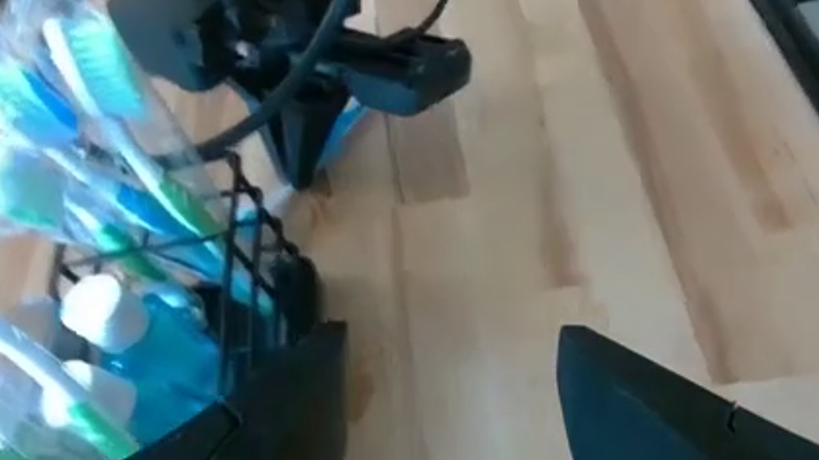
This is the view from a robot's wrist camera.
Relative to where the hand is now, is the toothbrush at [83, 40] left or right?
Left
how far in front of the tool tip is the toothbrush at [83, 40], along the approach
6.0 cm
In image space from the wrist cam, does the gripper go up or down toward the toothbrush at [83, 40]?
Up
